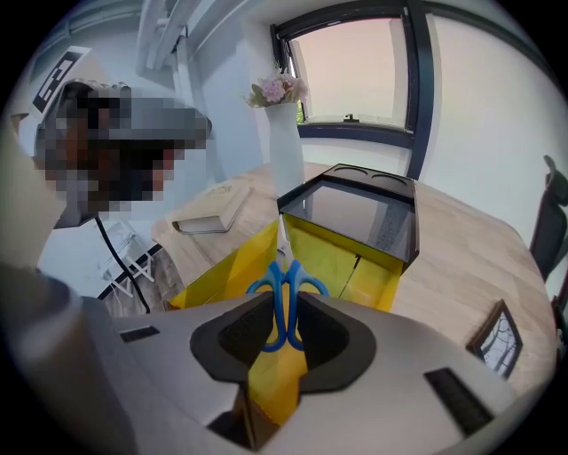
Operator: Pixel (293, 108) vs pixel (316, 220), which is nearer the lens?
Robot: pixel (316, 220)
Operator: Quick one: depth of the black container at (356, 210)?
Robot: 0.200 metres
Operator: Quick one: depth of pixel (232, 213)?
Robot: 0.325 metres
